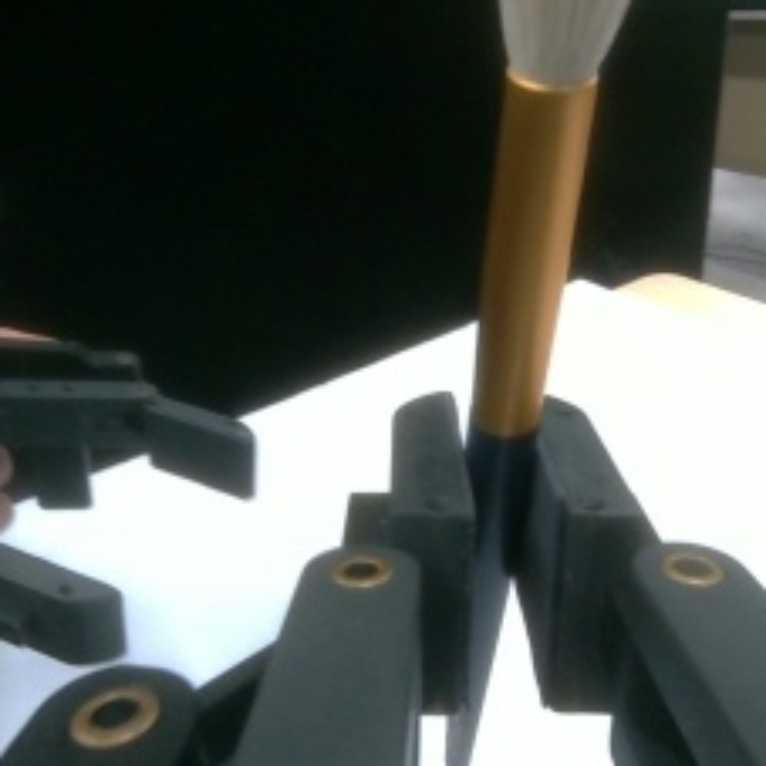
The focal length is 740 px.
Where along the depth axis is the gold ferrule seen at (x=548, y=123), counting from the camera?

around 6.9cm

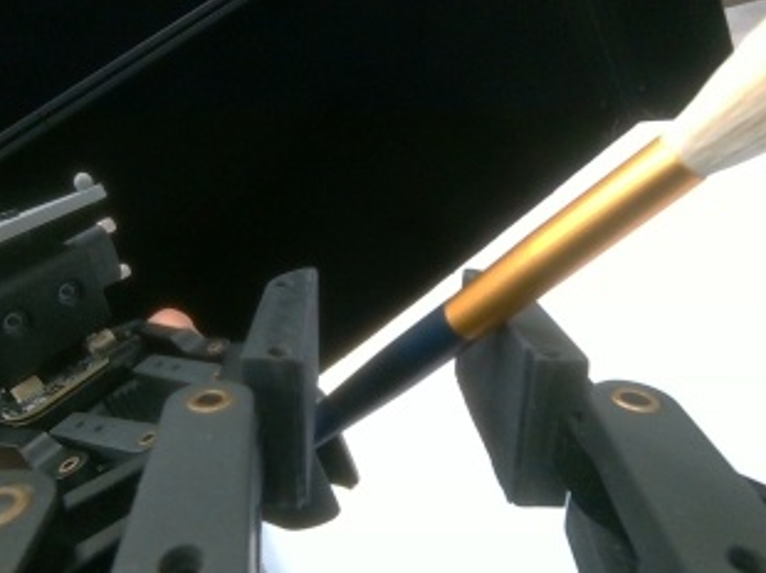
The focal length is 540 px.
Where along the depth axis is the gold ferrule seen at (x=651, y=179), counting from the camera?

around 6.2cm

